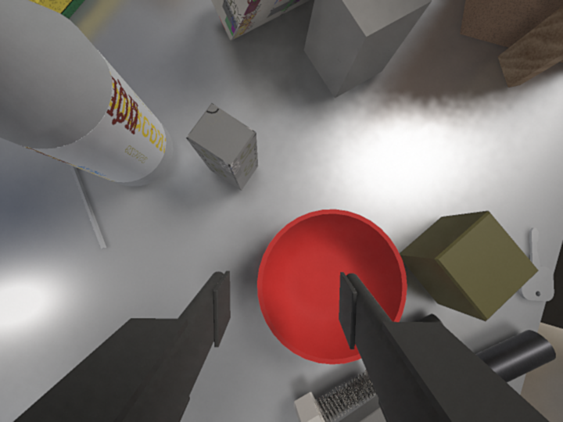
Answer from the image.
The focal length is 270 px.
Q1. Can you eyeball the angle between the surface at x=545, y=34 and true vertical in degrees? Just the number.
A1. 0

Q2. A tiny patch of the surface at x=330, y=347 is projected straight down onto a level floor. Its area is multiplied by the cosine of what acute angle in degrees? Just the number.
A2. 63

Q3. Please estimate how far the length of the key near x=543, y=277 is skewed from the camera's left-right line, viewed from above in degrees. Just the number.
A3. 86

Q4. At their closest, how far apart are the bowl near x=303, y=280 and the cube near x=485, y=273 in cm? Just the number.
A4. 1.2

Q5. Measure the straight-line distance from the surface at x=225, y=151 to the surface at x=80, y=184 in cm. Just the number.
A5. 12.7

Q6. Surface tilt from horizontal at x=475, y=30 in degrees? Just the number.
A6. 90

